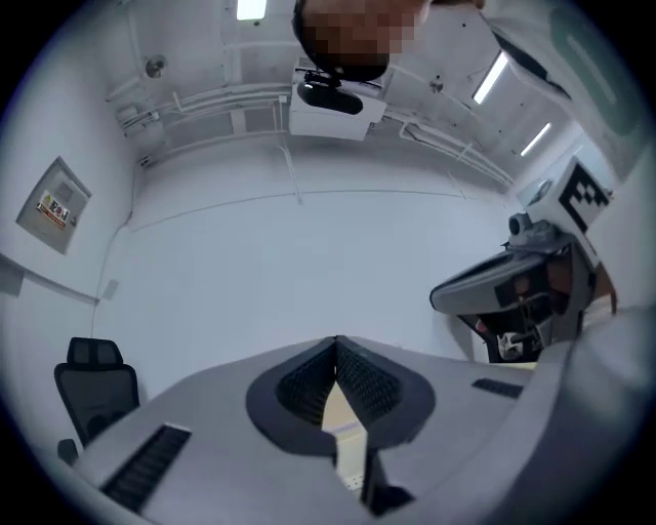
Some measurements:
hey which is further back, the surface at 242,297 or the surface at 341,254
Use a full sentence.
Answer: Of the surface at 242,297 and the surface at 341,254, the camera is farther from the surface at 341,254.
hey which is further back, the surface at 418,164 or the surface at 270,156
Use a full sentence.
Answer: Of the surface at 418,164 and the surface at 270,156, the camera is farther from the surface at 418,164.
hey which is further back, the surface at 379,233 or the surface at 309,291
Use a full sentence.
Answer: Of the surface at 379,233 and the surface at 309,291, the camera is farther from the surface at 379,233.
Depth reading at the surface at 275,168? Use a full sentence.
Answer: The distance between the camera and the surface at 275,168 comes out to 126 centimeters.
